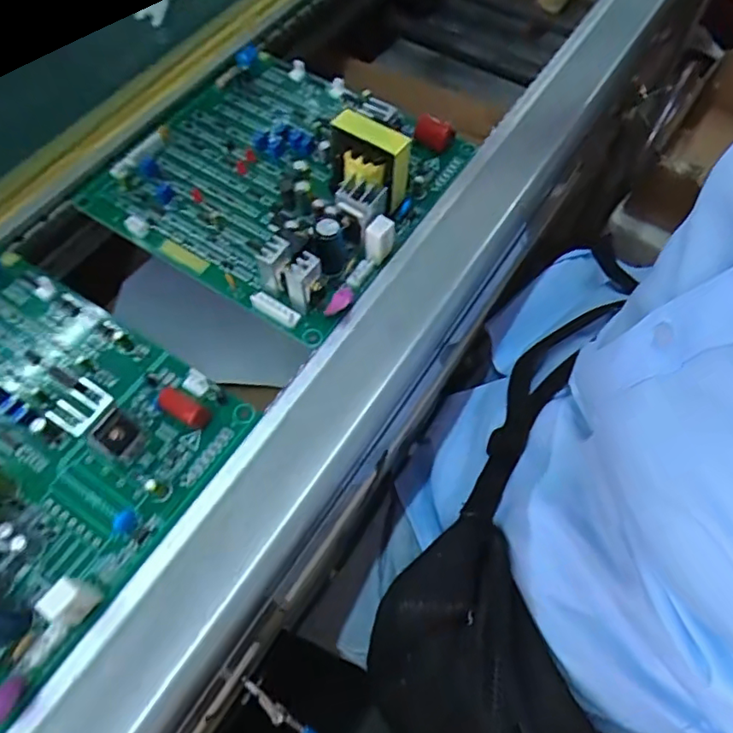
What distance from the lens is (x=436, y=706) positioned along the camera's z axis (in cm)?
38.8

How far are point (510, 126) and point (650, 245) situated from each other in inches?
14.86

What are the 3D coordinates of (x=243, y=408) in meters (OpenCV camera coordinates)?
(-0.060, 0.021, 0.281)

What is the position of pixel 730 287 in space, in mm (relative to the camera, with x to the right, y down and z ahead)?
(133, -29, 210)

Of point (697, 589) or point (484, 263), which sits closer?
point (697, 589)

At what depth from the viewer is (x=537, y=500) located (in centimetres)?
33.9

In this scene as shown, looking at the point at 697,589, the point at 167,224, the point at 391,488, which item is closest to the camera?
the point at 697,589

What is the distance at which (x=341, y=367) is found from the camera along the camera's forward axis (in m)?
0.27

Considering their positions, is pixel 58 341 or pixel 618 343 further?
pixel 58 341

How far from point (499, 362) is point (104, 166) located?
30.7 centimetres

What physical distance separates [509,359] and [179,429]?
0.26 meters

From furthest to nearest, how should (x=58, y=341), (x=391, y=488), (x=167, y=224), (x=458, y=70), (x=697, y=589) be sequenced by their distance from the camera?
(x=458, y=70) > (x=391, y=488) > (x=167, y=224) > (x=58, y=341) > (x=697, y=589)

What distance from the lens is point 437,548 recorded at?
37.4 centimetres

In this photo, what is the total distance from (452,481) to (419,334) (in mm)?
163

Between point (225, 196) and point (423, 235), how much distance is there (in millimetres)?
123

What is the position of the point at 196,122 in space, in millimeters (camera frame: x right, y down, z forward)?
(-112, -161, 379)

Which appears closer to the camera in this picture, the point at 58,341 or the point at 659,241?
the point at 58,341

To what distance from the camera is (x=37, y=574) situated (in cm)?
24.5

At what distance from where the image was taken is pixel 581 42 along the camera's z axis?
1.345ft

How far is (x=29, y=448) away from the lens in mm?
270

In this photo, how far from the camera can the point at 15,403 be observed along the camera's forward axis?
0.28m

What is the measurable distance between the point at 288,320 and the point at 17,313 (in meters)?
0.15

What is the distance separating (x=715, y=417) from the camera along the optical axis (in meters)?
0.20
